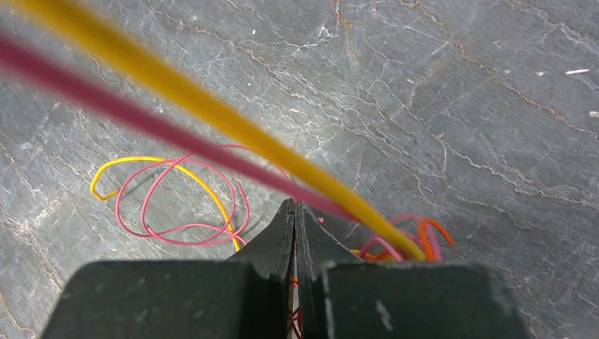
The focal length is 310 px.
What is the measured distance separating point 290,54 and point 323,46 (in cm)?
1.8

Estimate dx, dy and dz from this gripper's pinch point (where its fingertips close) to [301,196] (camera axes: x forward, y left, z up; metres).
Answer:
(0.002, -0.003, 0.004)

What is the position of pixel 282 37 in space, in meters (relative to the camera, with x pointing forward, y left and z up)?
(0.163, 0.008, 0.071)

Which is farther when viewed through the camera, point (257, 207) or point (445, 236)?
point (257, 207)

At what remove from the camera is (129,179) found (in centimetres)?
18.2

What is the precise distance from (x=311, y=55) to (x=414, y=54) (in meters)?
0.05

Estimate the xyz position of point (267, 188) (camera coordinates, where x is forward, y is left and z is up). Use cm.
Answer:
(16.0, 1.6, -1.0)

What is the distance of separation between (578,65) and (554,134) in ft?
0.10

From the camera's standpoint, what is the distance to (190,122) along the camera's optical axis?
174 mm

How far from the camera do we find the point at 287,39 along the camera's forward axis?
162 mm

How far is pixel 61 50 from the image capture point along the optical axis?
0.659ft

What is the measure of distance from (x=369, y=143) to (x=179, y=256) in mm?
120

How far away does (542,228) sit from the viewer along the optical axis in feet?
0.42

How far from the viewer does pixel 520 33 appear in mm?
135

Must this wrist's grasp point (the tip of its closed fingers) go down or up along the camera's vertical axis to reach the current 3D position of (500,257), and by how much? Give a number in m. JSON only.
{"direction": "down", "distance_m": 0.021}

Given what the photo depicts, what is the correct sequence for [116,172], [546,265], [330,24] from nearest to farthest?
1. [546,265]
2. [330,24]
3. [116,172]

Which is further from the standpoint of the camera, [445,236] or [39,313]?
[39,313]

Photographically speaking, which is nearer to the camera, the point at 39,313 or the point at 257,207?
the point at 257,207

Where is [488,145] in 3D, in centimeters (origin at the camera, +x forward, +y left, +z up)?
(13.6, -8.5, 1.1)

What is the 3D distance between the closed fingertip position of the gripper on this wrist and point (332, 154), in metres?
0.03

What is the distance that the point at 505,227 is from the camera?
0.13 metres

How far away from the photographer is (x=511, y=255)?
0.430 feet

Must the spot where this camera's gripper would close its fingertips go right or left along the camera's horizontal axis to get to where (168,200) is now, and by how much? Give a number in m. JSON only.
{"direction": "left", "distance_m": 0.073}

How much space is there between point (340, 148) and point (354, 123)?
0.01 m

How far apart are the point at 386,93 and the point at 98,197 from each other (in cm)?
17.8

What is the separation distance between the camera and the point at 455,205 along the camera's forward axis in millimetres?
138

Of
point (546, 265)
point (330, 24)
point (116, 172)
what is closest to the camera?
point (546, 265)
